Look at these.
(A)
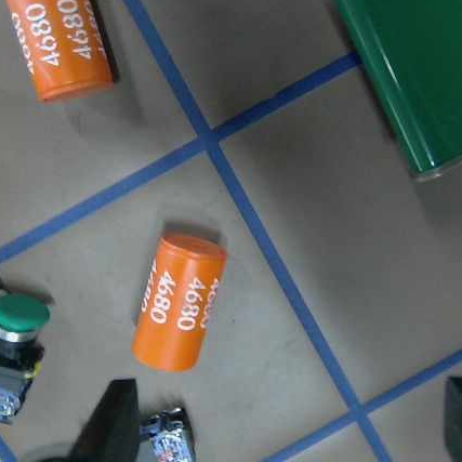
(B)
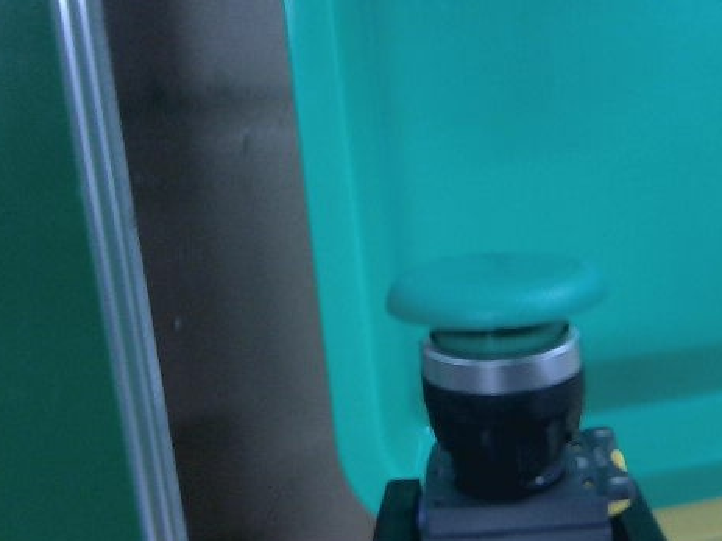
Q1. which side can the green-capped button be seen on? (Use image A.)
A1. left

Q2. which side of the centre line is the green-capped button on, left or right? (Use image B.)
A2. right

